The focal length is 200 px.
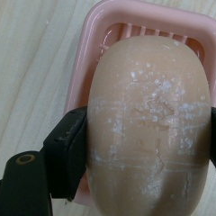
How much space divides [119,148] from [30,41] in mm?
115

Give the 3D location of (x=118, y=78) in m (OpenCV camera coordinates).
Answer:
(0.004, -0.012, 0.077)

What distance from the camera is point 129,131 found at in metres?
0.07

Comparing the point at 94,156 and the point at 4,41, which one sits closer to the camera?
the point at 94,156

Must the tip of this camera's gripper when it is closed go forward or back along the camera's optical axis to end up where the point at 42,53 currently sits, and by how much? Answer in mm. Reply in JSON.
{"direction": "forward", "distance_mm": 37}

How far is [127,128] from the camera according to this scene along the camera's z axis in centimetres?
7.5

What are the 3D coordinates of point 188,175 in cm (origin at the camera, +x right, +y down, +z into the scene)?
(3.2, 2.7, 7.4)

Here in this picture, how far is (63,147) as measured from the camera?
0.224 ft

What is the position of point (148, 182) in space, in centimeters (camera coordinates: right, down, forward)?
(1.6, 2.8, 7.2)

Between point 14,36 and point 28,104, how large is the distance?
0.167ft

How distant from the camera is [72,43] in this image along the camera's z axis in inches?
5.72

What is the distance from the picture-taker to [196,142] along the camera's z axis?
0.07m

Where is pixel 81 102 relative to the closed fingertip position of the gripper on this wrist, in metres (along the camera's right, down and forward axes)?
(-0.039, -0.011, 0.015)

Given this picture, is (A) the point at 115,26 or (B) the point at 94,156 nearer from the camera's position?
(B) the point at 94,156

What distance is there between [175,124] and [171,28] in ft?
0.23

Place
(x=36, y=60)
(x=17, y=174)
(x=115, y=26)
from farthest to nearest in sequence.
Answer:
(x=36, y=60) → (x=115, y=26) → (x=17, y=174)

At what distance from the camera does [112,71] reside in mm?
80

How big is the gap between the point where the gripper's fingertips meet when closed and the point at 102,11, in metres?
0.07

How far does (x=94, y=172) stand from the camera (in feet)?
0.27

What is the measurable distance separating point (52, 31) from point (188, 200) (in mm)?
137

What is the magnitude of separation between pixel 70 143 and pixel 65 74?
0.283 feet

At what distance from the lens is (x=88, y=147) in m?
0.08

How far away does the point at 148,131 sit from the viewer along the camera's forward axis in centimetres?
7.3

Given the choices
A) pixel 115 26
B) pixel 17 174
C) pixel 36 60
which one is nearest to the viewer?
pixel 17 174

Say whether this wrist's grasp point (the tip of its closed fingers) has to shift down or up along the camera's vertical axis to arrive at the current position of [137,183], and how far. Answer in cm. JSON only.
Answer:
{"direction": "down", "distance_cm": 2.1}

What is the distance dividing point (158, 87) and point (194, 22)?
0.196ft
